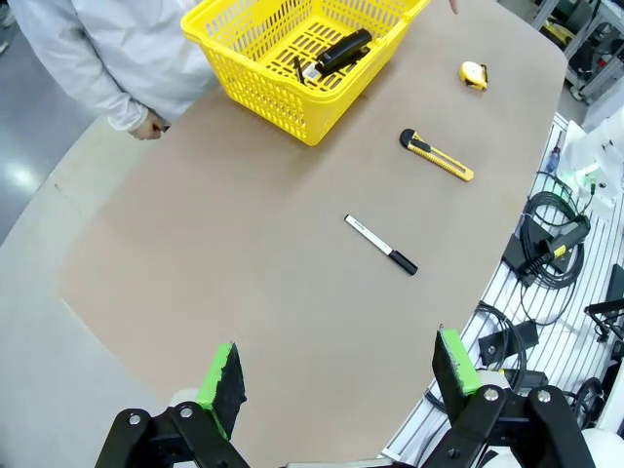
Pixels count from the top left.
nearest pick (the spot at x=295, y=335, the tape measure near x=474, y=73): the spot at x=295, y=335
depth reading for the spot at x=162, y=365: 0.473 meters
camera proximity the spot at x=322, y=224 vs the spot at x=561, y=203: the spot at x=322, y=224
Euclidean the tape measure near x=474, y=73–the slim black pen near x=298, y=69: 0.354 meters
viewer distance to the slim black pen near x=298, y=69: 0.596 meters
farther from camera (the spot at x=104, y=281 vs the spot at x=411, y=430): the spot at x=411, y=430
